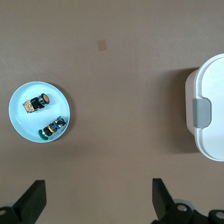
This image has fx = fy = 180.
Q1. Planning a pinch grasp on the small light-blue plate seen at (22,118): how wide is it? Tell me briefly.
A1. Approximately 18.6 centimeters.

Q2. Find the distance between the green cap seen at (52,129) and the camera. Tell me briefly.
A2. Approximately 52.4 centimeters.

